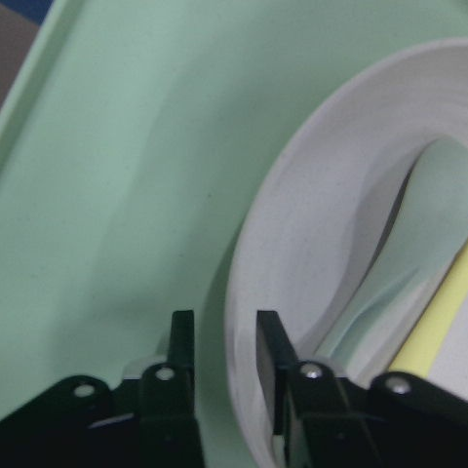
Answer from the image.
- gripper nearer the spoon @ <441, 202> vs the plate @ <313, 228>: the plate
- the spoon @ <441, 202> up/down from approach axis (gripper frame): up by 4.7 cm
